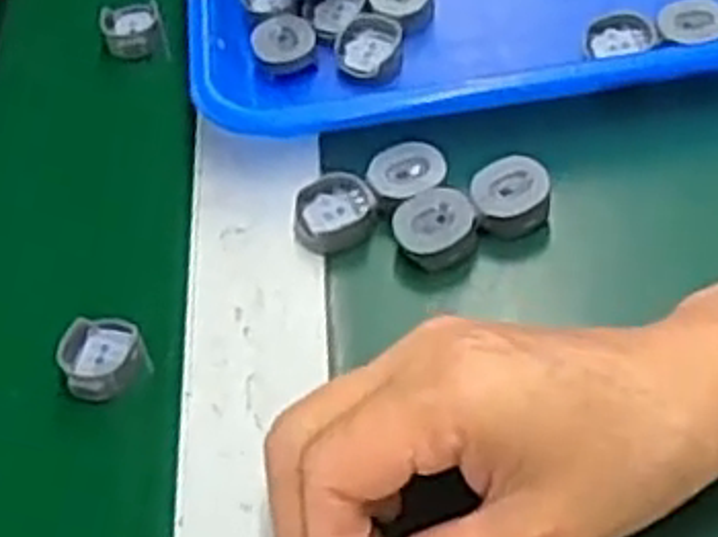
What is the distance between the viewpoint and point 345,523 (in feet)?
1.023

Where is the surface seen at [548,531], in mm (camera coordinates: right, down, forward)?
(48, 67, 306)

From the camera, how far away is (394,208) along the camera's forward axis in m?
0.428

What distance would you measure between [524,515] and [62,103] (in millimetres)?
287

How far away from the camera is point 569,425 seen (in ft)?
0.987

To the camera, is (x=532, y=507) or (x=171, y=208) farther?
(x=171, y=208)

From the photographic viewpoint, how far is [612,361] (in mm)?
314

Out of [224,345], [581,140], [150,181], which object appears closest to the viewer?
[224,345]

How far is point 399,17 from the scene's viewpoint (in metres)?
0.481

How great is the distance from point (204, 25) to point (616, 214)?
0.179 m

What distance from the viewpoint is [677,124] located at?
0.460 meters

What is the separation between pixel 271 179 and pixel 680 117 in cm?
16.1

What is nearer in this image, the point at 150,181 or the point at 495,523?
the point at 495,523

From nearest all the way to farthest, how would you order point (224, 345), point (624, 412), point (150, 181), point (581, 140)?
point (624, 412)
point (224, 345)
point (581, 140)
point (150, 181)

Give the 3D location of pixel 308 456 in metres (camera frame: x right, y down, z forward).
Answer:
(-0.013, 0.048, 0.314)

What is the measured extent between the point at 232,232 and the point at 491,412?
0.172 m

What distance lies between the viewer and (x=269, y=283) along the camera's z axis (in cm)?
42.2

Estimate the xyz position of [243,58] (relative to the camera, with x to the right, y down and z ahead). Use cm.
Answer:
(-4.7, -8.4, 47.4)

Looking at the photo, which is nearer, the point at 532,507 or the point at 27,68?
the point at 532,507

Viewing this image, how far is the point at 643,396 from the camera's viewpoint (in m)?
0.308

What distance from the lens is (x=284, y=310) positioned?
0.414 meters

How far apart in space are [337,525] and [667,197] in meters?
0.222

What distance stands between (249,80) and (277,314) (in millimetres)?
105
